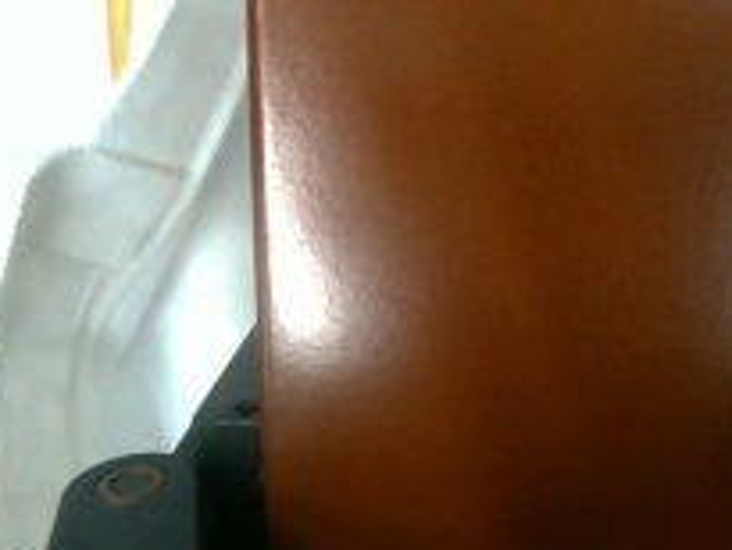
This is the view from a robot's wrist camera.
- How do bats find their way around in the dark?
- Many bats make high-pitched sounds and listen for the echoes.
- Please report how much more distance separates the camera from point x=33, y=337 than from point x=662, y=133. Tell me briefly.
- About 10.3cm.
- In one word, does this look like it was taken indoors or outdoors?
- Indoors
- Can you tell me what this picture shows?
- It's a blurry close-up of a shiny brown surface with a straight edge, with a dark gripper part at the lower left and something whitish behind it.
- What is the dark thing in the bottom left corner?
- Part of a gripper
